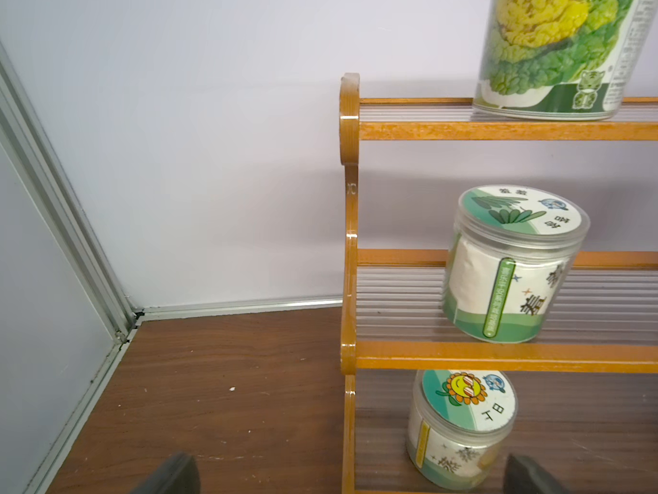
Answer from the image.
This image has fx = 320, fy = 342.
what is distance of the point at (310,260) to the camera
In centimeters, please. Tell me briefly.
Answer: About 52.2 cm.
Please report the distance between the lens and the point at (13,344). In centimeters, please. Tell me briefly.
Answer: Depth: 37.8 cm.
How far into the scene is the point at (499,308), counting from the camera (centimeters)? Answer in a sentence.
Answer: It's 21.6 cm away.
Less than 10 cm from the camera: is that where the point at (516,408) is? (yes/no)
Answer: No.
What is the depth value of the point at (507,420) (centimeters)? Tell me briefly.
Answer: 23.5 cm.
